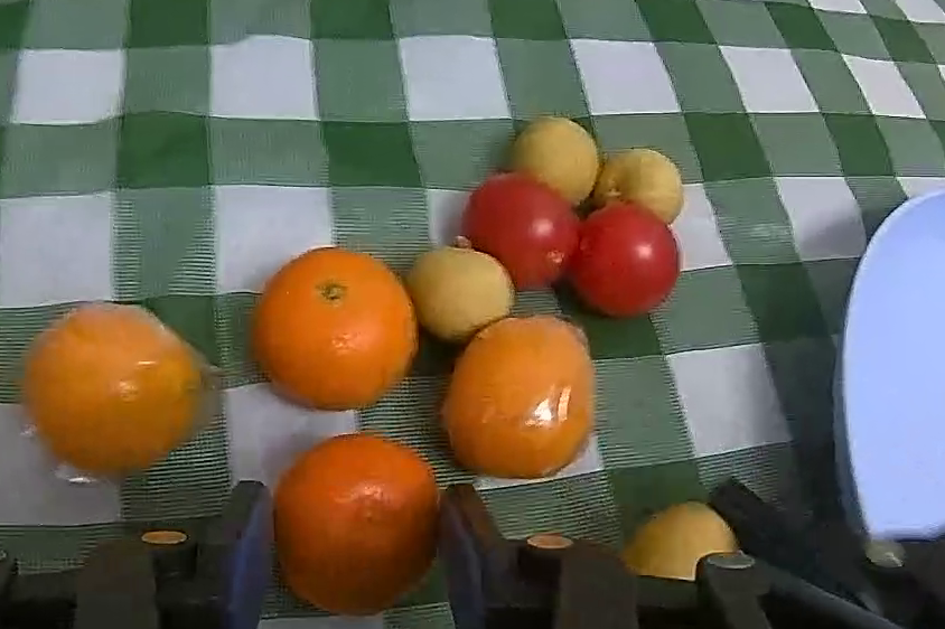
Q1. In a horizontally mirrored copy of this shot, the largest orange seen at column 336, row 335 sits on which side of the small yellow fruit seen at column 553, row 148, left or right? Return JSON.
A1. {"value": "right"}

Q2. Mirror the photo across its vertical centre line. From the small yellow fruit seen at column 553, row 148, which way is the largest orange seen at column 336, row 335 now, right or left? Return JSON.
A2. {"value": "right"}

